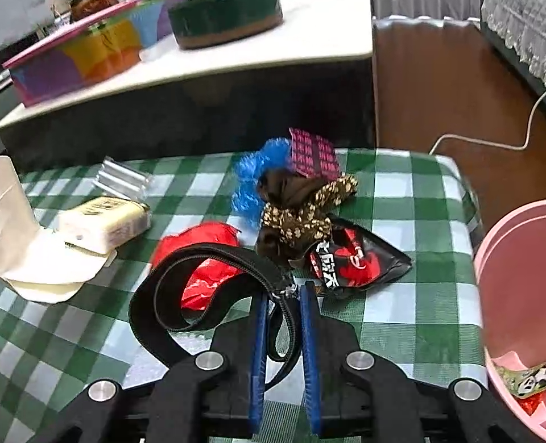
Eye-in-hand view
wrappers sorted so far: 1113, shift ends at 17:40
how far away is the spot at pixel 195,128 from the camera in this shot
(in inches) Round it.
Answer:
14
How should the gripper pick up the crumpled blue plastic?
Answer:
Pinch a raised fold gently.
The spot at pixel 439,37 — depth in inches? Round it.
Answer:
57
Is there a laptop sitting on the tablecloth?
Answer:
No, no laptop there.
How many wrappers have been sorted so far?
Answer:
1113 wrappers.
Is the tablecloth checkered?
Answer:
Yes, green and white checks.
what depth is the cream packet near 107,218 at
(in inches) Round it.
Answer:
10
